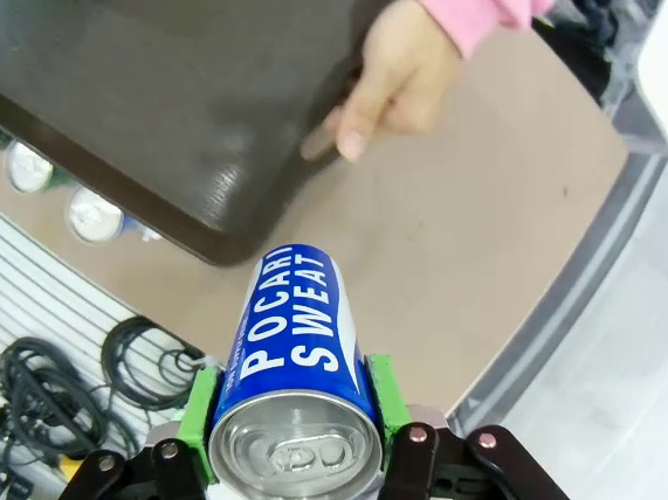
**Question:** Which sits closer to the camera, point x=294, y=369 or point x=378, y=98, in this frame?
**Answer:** point x=294, y=369

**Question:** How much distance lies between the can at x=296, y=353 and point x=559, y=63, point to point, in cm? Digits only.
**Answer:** 58.5

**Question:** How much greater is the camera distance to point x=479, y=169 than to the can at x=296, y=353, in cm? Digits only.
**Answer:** 39.6

